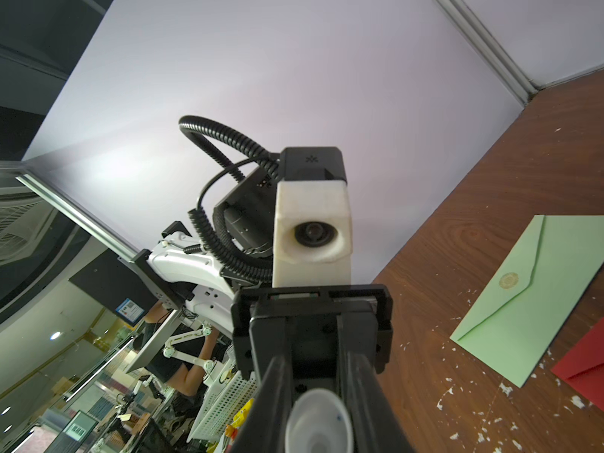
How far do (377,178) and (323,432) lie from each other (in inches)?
27.98

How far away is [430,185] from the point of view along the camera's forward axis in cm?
71.4

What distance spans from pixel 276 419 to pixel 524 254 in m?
0.491

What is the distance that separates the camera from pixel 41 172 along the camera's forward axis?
0.730m

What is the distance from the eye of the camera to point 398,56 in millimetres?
649

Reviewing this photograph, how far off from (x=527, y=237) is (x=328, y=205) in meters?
0.467

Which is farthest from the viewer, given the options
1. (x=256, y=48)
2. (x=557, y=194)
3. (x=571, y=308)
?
(x=256, y=48)

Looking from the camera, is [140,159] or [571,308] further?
[140,159]

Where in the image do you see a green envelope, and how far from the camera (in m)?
(548, 290), 0.326 m

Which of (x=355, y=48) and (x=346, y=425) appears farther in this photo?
(x=355, y=48)

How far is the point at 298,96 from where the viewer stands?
678 millimetres

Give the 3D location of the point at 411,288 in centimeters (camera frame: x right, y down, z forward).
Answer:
(26.2, 13.7, 59.0)

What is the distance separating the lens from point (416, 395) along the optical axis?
1.287 feet

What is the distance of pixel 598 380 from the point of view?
0.752 feet

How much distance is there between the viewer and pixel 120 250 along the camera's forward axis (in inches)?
30.29

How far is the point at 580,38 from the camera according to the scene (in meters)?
0.490

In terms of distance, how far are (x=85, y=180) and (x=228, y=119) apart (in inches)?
17.59

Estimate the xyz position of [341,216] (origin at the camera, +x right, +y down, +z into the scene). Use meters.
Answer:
(0.019, -0.004, 0.114)
